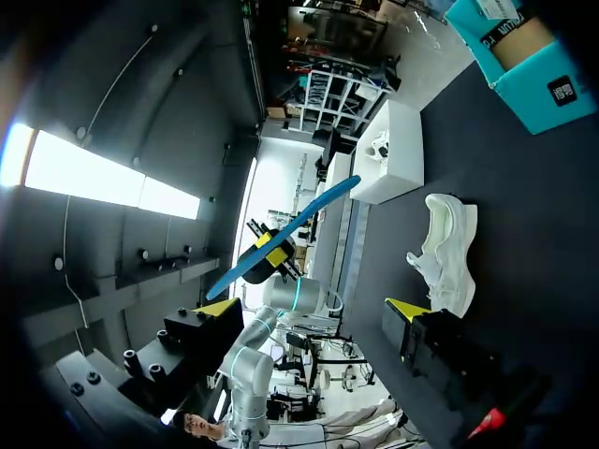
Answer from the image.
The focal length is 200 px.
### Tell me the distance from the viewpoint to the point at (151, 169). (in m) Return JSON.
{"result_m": 2.01}

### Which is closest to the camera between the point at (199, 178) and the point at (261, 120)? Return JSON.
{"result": "point at (199, 178)"}

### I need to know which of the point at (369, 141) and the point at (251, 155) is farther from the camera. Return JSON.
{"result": "point at (251, 155)"}

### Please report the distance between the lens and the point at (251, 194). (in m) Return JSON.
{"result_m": 4.83}

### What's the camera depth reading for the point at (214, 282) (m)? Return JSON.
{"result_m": 4.64}

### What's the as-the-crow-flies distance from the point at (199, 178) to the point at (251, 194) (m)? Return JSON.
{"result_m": 1.49}

